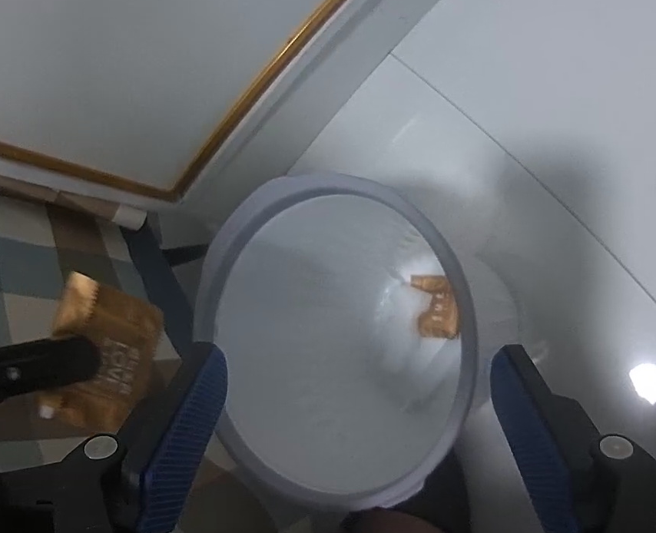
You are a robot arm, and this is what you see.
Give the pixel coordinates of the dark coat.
No dark coat in view, so I can't say.
Give the pixel coordinates of the bin.
(226, 245)
What's the depth of pixel (579, 1) in this frame? Use cm. Roughly is fine.
40 cm from the camera.
Tell me how far into the scene pixel (185, 84) sits, measured from the camera. Use cm. Roughly is fine.
The depth is 41 cm.
